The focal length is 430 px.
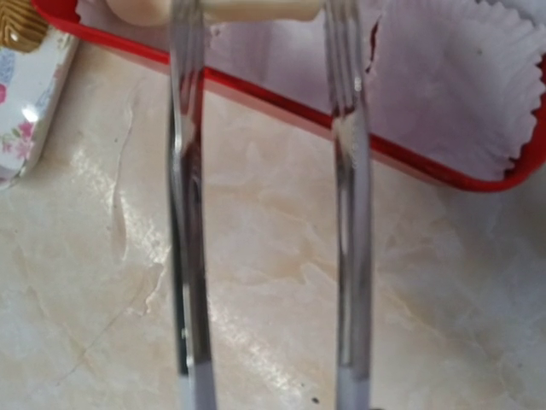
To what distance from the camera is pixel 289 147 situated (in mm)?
181

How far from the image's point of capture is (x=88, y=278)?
0.669ft

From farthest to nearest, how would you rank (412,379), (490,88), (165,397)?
(165,397), (412,379), (490,88)

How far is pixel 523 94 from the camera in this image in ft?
0.45

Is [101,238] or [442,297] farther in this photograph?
[101,238]

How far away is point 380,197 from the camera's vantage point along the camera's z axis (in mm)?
177

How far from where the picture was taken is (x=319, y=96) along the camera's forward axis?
0.17 m

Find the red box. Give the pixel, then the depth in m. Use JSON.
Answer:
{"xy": [256, 96], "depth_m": 0.129}

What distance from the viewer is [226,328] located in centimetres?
19.4

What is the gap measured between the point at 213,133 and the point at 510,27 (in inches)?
4.93

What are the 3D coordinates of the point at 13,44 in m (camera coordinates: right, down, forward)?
(-0.122, -0.076, 0.182)

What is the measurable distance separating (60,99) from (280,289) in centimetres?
13.9

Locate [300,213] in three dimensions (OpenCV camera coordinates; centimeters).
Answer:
(1.3, 0.3, 18.3)

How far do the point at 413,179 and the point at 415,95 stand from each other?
0.03 m

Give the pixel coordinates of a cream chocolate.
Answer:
(256, 8)

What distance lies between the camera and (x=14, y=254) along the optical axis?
21.1 centimetres

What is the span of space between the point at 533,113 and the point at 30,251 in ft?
0.77

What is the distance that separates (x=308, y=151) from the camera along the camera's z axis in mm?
180

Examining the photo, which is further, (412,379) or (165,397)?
(165,397)
